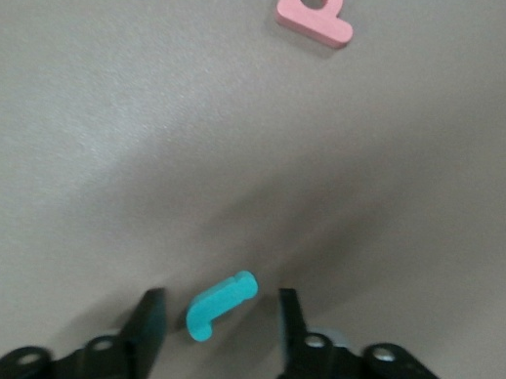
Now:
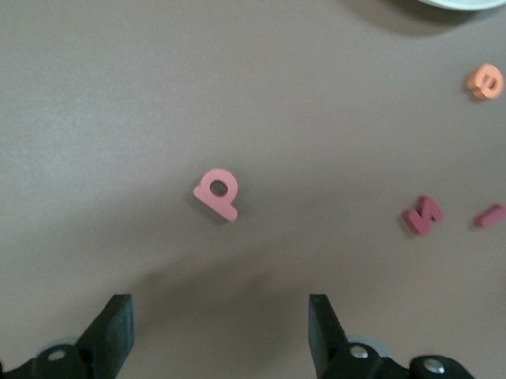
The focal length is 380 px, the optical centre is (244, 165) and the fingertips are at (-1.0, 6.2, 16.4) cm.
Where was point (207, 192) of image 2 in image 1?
[298, 5]
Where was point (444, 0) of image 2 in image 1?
out of view
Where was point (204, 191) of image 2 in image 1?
[293, 5]
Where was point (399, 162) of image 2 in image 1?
out of view
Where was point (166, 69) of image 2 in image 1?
out of view
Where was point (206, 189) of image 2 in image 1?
[295, 0]
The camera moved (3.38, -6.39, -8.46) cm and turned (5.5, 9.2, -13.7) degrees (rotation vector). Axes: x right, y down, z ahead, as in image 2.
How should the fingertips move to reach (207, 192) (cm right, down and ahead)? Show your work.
Match in image 1: (298, 5)
Lens distortion: small
Corrected for the turn = (298, 5) rotated by (-5.5, -9.2, 13.7) degrees = (267, 58)
Parallax in y = 58 - 192 = -134 px
Pixels from centre = 58 - 165 = -107 px
Depth = (focal length * move down - pixels from centre * move ahead) / parallax = (380 * (-6.39) - (-107) * (-8.46)) / (-134) = (-2428.2 - 905.22) / (-134) = -3333.42 / (-134) = 24.9 cm
Right of the camera = (x - centre x) * depth / focal length = (207 - 244) * 24.9 / 380 = -2.4 cm
Down from the camera = (y - centre y) * depth / focal length = (192 - 165) * 24.9 / 380 = 1.8 cm
From the fingertips = (right, down, depth) - fingertips = (-2.4, 1.8, 24.9) - (-1.0, 6.2, 16.4) = (-1.4, -4.4, 8.5) cm
Between the fingers? no
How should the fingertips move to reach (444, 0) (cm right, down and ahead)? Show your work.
Match in image 1: out of view, so can't triangulate
Depth by eye ≈ 26.7 cm
Right of the camera ≈ 14.3 cm
Down from the camera ≈ -11.7 cm
From the fingertips = (right, down, depth) - fingertips = (14.3, -11.7, 26.7) - (-1.0, 6.2, 16.4) = (15.3, -17.9, 10.3) cm
Between the fingers? no
